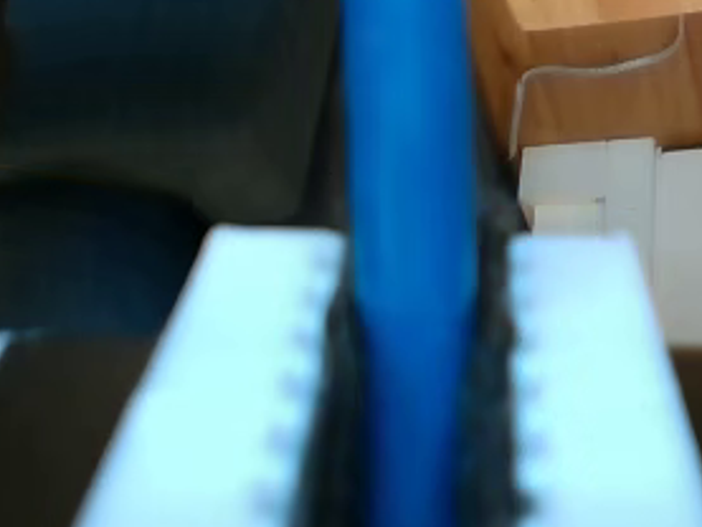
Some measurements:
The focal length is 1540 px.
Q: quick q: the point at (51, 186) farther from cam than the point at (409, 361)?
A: Yes
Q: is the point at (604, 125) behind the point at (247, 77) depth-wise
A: Yes
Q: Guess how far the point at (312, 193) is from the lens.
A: Around 1.29 m
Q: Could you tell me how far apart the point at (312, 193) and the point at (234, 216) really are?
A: Around 0.07 m
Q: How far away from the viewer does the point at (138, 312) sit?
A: Around 1.22 m
